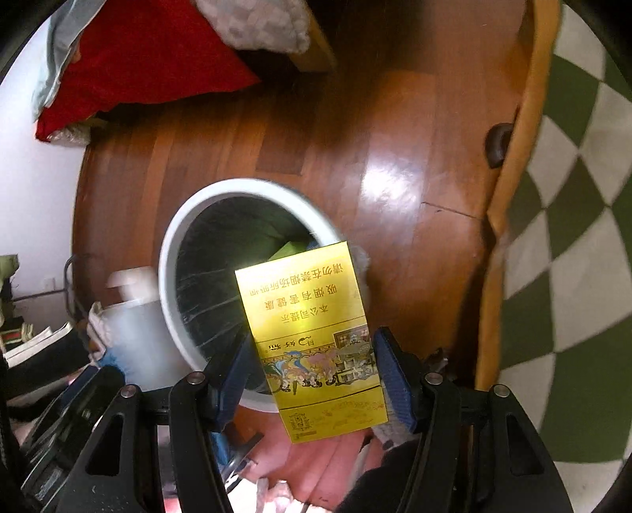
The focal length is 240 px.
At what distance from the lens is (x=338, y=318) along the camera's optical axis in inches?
4.38

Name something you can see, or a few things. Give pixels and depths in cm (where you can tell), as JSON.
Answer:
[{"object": "green-and-white checked cloth", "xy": [572, 236]}, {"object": "yellow cigarette box", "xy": [311, 336], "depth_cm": 11.1}]

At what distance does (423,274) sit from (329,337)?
361 mm

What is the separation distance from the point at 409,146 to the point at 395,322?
0.336 metres

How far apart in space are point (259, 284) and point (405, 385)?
0.076 meters

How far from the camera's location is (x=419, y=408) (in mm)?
65

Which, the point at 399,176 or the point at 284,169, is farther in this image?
the point at 284,169

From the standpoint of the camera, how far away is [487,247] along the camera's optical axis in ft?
1.198

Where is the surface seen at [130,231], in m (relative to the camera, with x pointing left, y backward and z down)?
(0.688, -0.718, -0.136)

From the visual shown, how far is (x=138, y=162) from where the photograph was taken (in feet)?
2.218

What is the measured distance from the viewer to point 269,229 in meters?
0.338

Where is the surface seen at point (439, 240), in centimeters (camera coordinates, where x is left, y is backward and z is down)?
(-22.5, -39.9, -4.9)

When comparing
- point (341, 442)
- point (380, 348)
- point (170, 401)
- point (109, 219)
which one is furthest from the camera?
point (109, 219)

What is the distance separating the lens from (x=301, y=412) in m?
0.111

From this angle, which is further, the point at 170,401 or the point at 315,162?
the point at 315,162

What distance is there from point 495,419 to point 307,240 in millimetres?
328

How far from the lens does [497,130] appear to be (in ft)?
0.987

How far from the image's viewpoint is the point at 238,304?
0.373 m
